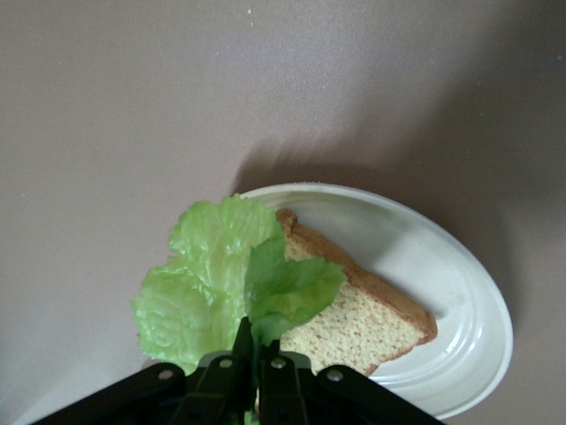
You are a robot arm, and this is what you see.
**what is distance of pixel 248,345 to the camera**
133 millimeters from the camera.

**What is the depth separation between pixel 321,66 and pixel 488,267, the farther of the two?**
Estimated 25 millimeters.

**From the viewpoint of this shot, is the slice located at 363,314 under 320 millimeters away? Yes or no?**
Yes

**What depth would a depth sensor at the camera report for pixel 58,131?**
239 millimeters.

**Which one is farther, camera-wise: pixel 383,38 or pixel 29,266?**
Pixel 29,266 is further away.

